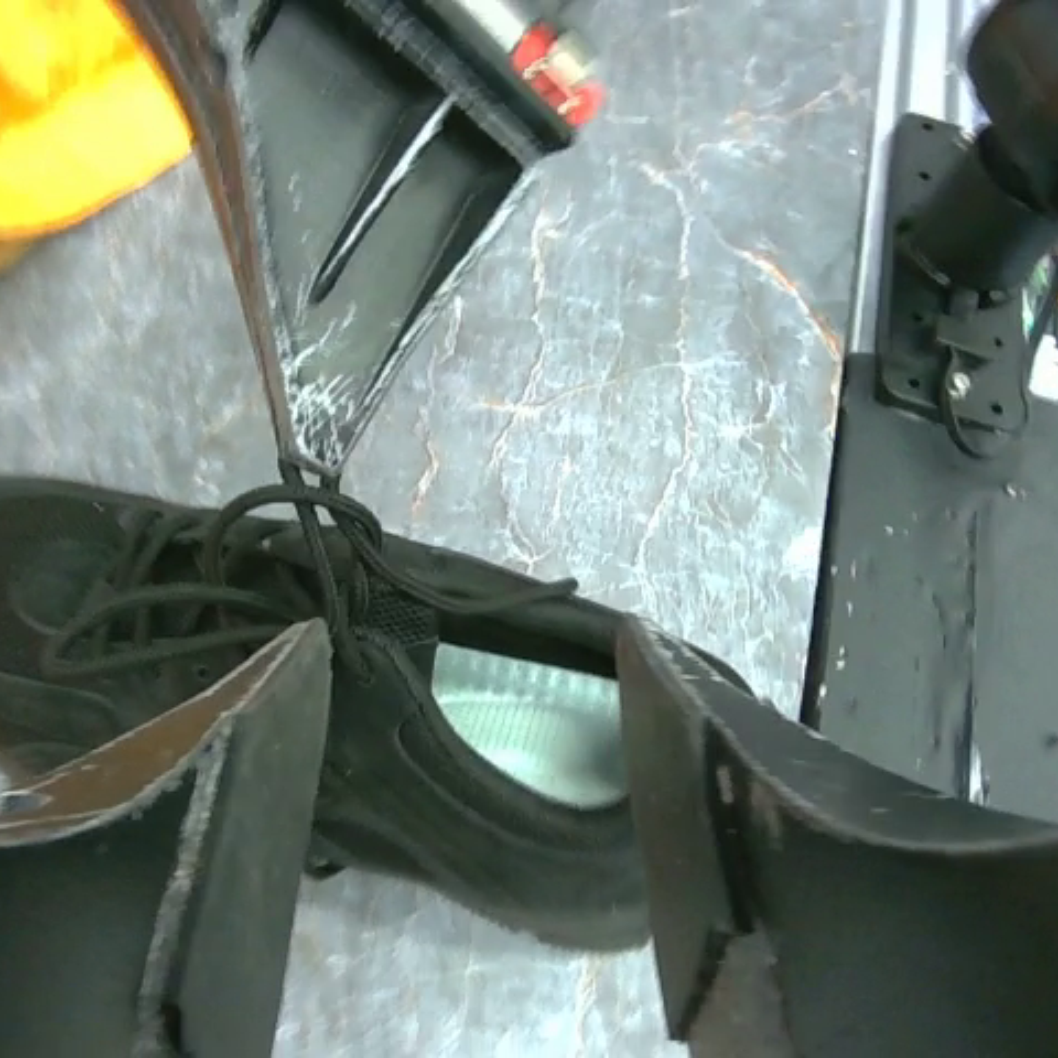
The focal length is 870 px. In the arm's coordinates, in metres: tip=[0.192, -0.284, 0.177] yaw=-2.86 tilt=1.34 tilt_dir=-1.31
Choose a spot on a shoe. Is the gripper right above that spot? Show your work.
Shoe: at (56, 611)
Spot straight below the gripper: (449, 735)
Error right in the picture ≈ -0.108 m
Error up in the picture ≈ 0.037 m
Picture right, in the arm's axes = (cos(yaw), sin(yaw)) = (cos(-2.86), sin(-2.86)) = (-0.961, -0.278)
Picture up, in the arm's axes = (-sin(yaw), cos(yaw)) = (0.278, -0.961)
Move = error right × picture right + error up × picture up = -0.108 × (-0.961, -0.278) + 0.037 × (0.278, -0.961) = (0.114, -0.006) m
New position = tip + move = (0.192, -0.284) + (0.114, -0.006) = (0.306, -0.290) m
Distance to move = √(0.114² + (-0.006)²) = 0.114 m
Lined up (within 0.02 m)? 0.114 ≥ 0.02, so no
